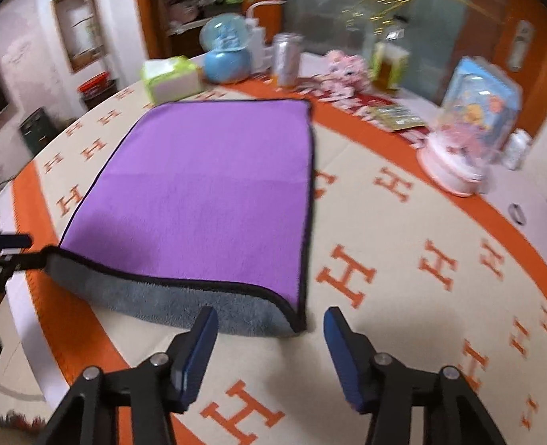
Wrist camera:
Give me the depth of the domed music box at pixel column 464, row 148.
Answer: Approximately 249 mm.
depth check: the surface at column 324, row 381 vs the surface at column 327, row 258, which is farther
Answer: The surface at column 327, row 258.
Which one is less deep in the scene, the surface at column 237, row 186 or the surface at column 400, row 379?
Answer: The surface at column 400, row 379.
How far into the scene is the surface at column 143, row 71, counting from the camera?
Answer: Approximately 371 mm.
